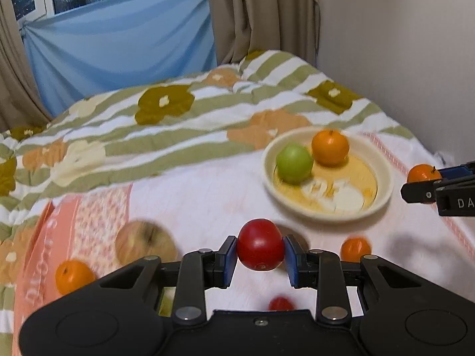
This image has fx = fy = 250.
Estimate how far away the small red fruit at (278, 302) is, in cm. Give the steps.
Actual size ≈ 2.5 cm
Opposite edges: (268, 303), (294, 302)
Apparent size = √((294 - 268)² + (303 - 302)²) = 26 px
Depth = focal length × actual size / apparent size = 250 × 2.5 / 26 = 24.0 cm
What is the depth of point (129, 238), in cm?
22.5
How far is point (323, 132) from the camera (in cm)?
37.8
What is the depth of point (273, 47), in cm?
124.4
